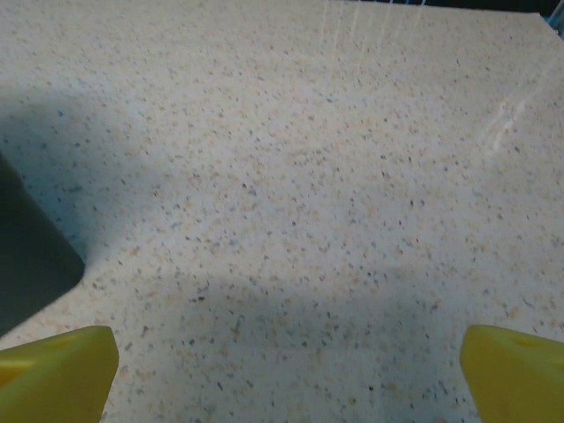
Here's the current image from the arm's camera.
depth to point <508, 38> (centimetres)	34.5
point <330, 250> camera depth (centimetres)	18.3
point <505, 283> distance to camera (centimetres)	17.6
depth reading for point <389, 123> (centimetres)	25.0
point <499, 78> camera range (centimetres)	29.7
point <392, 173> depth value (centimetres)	22.0
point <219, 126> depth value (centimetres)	23.8
